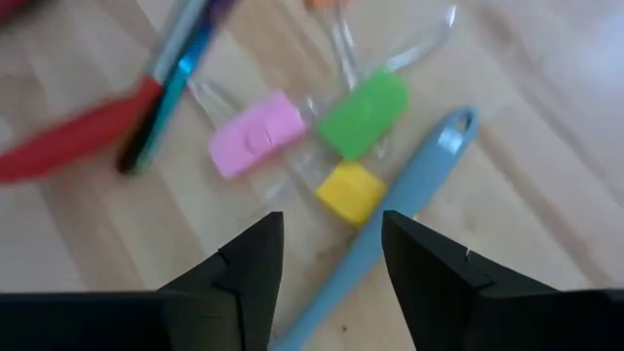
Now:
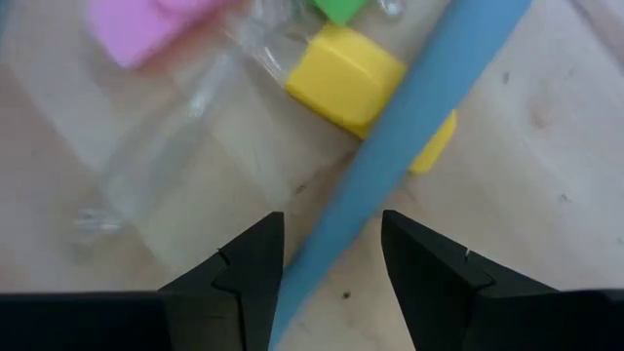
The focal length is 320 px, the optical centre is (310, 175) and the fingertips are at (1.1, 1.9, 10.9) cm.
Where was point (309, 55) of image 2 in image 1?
[331, 179]
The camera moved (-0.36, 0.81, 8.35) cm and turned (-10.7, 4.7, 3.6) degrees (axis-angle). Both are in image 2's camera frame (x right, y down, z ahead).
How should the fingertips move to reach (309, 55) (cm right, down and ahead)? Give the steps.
Match in image 1: (331, 179)
Lens distortion: small
Without the rotation = (331, 179) rotated by (10.7, -4.7, -3.6) degrees = (303, 118)
Parallax in y = 118 − 55 = 63 px
Pixels from centre = 118 − 175 = -57 px
Depth = (focal length × move down − pixels from centre × move ahead) / parallax = (320 × 0.81 − (-57) × 8.35) / 63 = (259.2 − (-475.95)) / 63 = 735.15 / 63 = 11.7 cm
Right of the camera = (x − centre x) × depth / focal length = (309 − 310) × 11.7 / 320 = 0.0 cm
Down from the camera = (y − centre y) × depth / focal length = (55 − 175) × 11.7 / 320 = -4.4 cm
From the fingertips = (right, down, depth) − fingertips = (0.0, -4.4, 11.7) − (1.1, 1.9, 10.9) = (-1.1, -6.3, 0.8) cm
Between the fingers? no
